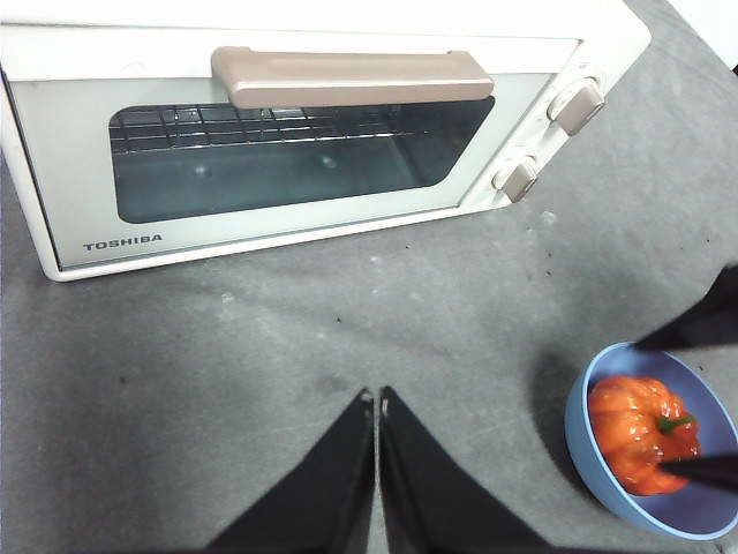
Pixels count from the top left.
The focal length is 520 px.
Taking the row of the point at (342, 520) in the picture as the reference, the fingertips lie above it.
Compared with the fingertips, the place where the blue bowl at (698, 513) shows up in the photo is lower.
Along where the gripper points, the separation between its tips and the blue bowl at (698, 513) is 17.6 cm.
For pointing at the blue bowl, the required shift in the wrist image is down.
